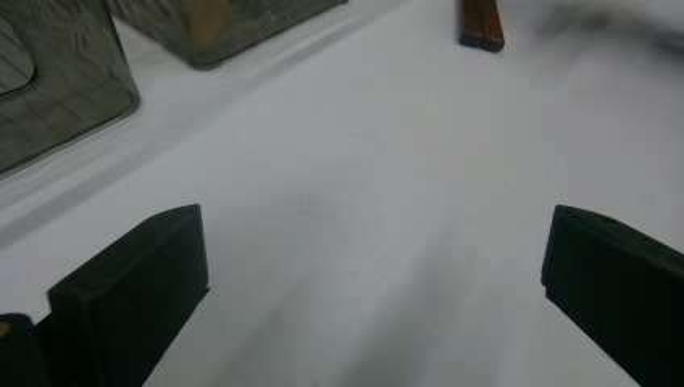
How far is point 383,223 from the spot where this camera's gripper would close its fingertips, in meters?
0.045

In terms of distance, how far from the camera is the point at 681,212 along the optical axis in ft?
0.630

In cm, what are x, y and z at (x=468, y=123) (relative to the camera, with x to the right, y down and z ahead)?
(7.6, -4.2, 21.0)

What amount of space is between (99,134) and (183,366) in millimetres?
116

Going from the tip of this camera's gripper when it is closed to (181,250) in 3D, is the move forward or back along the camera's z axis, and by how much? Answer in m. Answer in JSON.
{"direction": "back", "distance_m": 0.037}

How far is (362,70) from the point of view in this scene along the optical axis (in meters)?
0.225

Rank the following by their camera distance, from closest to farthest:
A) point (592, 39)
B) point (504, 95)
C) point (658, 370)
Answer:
1. point (658, 370)
2. point (504, 95)
3. point (592, 39)

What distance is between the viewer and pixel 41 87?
0.134 m

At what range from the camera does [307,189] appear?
16.3 centimetres

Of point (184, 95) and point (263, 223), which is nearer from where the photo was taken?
point (263, 223)

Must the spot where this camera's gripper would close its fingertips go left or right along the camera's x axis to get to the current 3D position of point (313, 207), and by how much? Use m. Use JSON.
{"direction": "left", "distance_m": 0.022}

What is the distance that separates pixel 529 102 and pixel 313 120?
149mm

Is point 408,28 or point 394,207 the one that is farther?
point 408,28

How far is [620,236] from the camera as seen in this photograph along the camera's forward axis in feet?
0.232

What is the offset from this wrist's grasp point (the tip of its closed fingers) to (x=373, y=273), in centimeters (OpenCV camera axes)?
(0.3, 2.5, 2.9)

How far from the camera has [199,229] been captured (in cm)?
8.4

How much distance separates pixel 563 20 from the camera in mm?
322

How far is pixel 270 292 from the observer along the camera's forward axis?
0.432 ft

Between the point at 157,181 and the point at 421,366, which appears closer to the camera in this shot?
the point at 421,366

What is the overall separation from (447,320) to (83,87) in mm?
178

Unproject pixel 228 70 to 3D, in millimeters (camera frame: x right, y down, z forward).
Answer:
(-66, -72, 204)

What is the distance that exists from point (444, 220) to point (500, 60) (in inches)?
6.48

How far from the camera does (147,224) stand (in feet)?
0.249

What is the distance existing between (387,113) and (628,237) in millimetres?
147

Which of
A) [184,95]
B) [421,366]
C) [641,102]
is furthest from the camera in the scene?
[641,102]

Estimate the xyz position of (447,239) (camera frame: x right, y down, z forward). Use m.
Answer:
(0.048, 0.021, 0.158)
